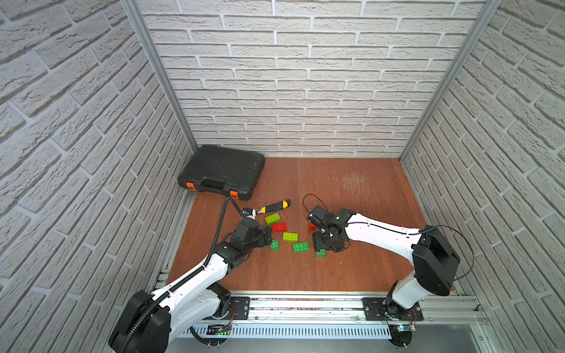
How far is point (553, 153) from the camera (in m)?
0.540
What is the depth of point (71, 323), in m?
0.543
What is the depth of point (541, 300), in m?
0.575
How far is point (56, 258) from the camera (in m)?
0.503
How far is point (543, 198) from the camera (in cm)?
56.6
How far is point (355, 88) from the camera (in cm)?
95.4
